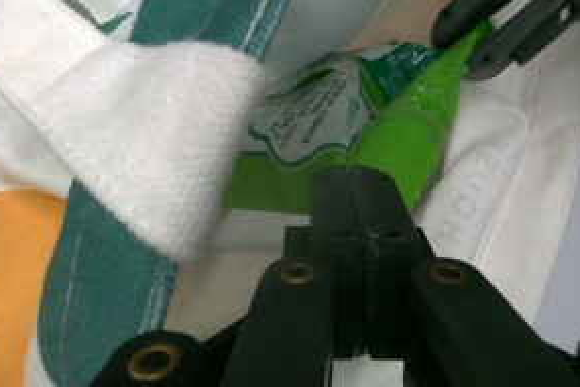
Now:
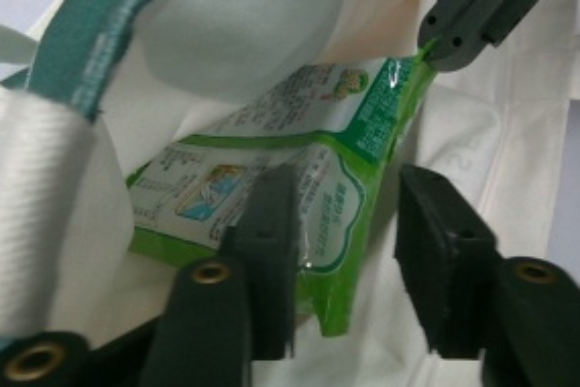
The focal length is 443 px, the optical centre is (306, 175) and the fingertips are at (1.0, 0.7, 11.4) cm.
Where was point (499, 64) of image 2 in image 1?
[527, 71]
